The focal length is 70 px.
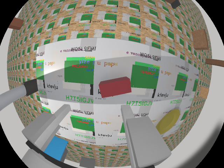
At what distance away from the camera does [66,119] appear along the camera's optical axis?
0.275 metres

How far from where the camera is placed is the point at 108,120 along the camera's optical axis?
0.911ft

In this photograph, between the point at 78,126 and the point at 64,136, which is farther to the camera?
the point at 64,136

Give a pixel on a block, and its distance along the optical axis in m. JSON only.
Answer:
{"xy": [115, 87], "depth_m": 0.197}

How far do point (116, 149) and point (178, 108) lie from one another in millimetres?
1886

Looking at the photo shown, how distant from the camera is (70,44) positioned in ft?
0.658

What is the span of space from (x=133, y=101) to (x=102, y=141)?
0.981ft

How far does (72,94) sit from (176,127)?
74.0cm

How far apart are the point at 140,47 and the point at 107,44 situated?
11.2 centimetres

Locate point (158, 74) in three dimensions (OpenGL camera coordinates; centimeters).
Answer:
(17.4, 3.8, -23.7)

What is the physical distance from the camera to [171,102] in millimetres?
275

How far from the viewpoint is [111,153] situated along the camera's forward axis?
4.679 ft

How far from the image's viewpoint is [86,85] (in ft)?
0.783

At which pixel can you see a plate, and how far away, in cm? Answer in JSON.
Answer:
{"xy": [168, 121], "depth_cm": 30.5}

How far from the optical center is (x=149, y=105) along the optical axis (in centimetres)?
26.9

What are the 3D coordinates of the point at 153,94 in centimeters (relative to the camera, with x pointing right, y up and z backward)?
(16.2, -4.2, -25.7)

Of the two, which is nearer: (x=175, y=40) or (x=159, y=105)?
(x=159, y=105)

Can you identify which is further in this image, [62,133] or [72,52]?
[62,133]

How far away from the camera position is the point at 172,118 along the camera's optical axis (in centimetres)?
30.3
